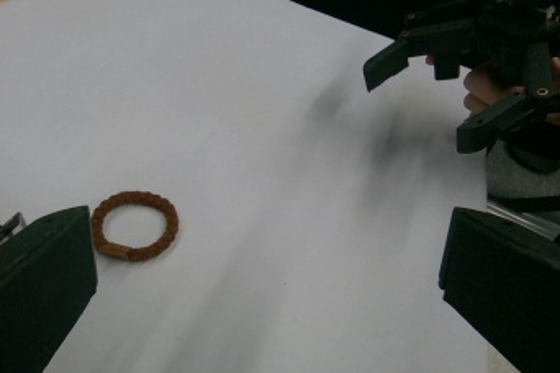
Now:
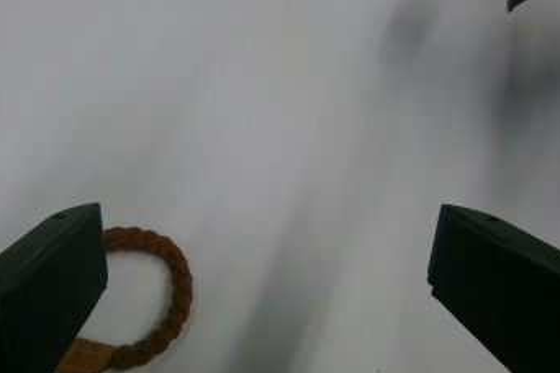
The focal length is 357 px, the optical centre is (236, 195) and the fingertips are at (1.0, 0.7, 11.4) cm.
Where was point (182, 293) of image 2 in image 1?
[172, 225]
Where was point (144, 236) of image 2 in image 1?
[153, 197]
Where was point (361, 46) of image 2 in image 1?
[295, 111]
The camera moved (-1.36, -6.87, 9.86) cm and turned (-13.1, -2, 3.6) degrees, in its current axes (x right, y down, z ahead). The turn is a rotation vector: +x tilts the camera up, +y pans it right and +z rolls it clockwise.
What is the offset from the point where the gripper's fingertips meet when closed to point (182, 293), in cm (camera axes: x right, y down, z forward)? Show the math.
Same point in image 1: (172, 225)
Lens distortion: small
Without the rotation = (172, 225) rotated by (13.1, 2, -3.6) degrees = (184, 147)
Parallax in y = 147 − 293 = -146 px
Pixels from centre = 147 − 195 = -48 px
Depth = (focal length × move down − pixels from centre × move ahead) / parallax = (357 × (-6.87) − (-48) × 9.86) / (-146) = (-2452.59 − (-473.28)) / (-146) = -1979.31 / (-146) = 13.6 cm
Right of the camera = (x − centre x) × depth / focal length = (182 − 236) × 13.6 / 357 = -2.1 cm
Down from the camera = (y − centre y) × depth / focal length = (293 − 195) × 13.6 / 357 = 3.7 cm
From the fingertips = (right, down, depth) − fingertips = (-2.1, 3.7, 13.6) − (1.0, 0.7, 11.4) = (-3.1, 3.0, 2.2) cm
Between the fingers? no
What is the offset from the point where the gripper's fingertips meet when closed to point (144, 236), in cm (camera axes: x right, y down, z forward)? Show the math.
Same point in image 1: (153, 197)
Lens distortion: small
Without the rotation = (153, 197) rotated by (13.1, 2, -3.6) degrees = (162, 119)
Parallax in y = 119 − 236 = -117 px
Pixels from centre = 119 − 195 = -76 px
Depth = (focal length × move down − pixels from centre × move ahead) / parallax = (357 × (-6.87) − (-76) × 9.86) / (-117) = (-2452.59 − (-749.36)) / (-117) = -1703.23 / (-117) = 14.6 cm
Right of the camera = (x − centre x) × depth / focal length = (144 − 236) × 14.6 / 357 = -3.8 cm
Down from the camera = (y − centre y) × depth / focal length = (236 − 195) × 14.6 / 357 = 1.7 cm
From the fingertips = (right, down, depth) − fingertips = (-3.8, 1.7, 14.6) − (1.0, 0.7, 11.4) = (-4.8, 1.0, 3.2) cm
Between the fingers? no
